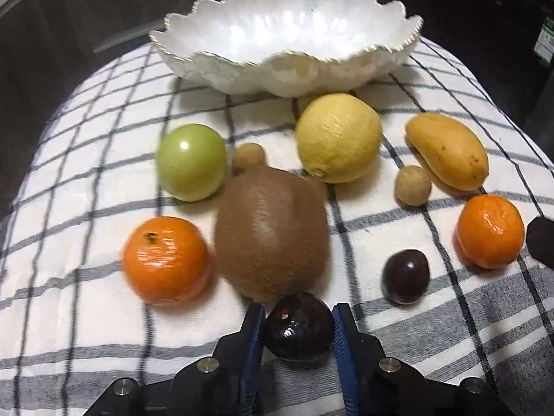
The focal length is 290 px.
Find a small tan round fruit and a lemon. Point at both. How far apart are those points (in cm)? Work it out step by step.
Small tan round fruit: at (248, 156), depth ≈ 18.3 cm
Lemon: at (339, 137), depth ≈ 15.1 cm
Offset across the image ≈ 5.6 cm
Depth offset = 18.3 − 15.1 = 3.2 cm
Distance = √(offset across the image² + depth offset²) = √(5.6² + 3.2²) = 6.4 cm
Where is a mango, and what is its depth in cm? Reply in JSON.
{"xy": [446, 151], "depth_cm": 17.0}
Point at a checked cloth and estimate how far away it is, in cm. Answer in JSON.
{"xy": [395, 118], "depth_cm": 23.2}
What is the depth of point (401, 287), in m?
0.136
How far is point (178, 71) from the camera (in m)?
0.208
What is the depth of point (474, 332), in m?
0.136
